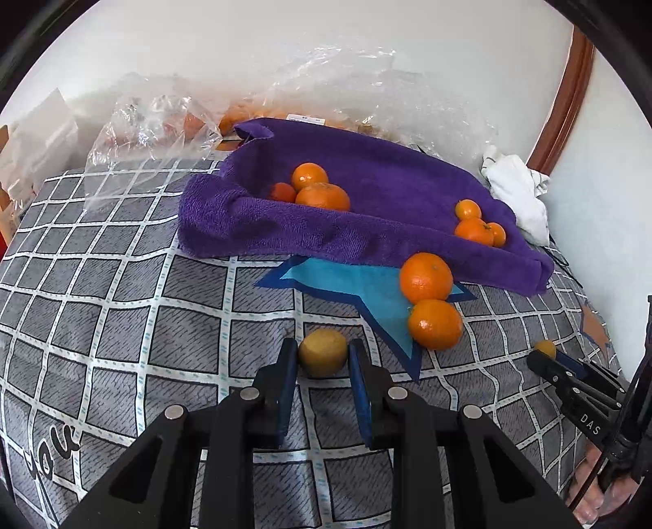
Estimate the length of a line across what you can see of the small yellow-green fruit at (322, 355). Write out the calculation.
Real span ≈ 2.3 cm
Endpoints: (322, 328), (322, 377)
Span in the image = 377 - 328 = 49 px
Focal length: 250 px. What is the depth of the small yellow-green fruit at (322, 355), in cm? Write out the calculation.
Depth = focal length × real span / span in the image = 250 × 2.3 / 49 = 11.7 cm
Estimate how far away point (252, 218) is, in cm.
14.0
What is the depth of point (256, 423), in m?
0.067
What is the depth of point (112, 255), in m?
0.133
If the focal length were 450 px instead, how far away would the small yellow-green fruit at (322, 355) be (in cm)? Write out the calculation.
Depth = focal length × real span / span in the image = 450 × 2.3 / 49 = 21.1 cm
